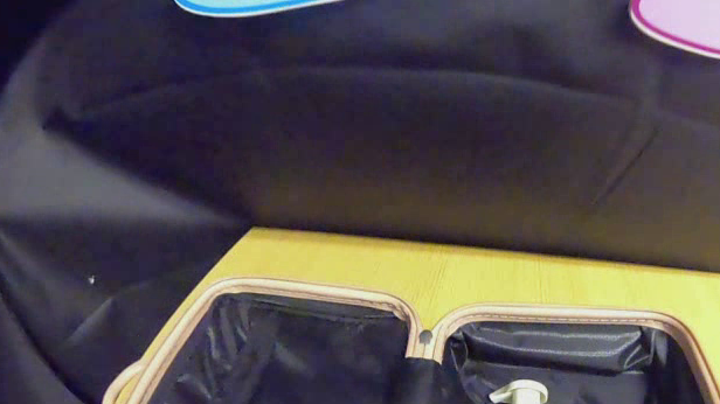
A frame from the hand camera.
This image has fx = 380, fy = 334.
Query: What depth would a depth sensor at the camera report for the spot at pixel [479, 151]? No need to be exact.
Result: roughly 331mm
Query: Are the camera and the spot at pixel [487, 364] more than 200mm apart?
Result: yes
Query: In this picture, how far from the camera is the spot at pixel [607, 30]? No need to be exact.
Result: roughly 215mm
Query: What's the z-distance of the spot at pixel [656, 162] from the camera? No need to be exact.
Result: roughly 272mm
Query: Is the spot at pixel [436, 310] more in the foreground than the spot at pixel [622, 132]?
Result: no
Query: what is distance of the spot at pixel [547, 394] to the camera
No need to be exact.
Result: roughly 240mm
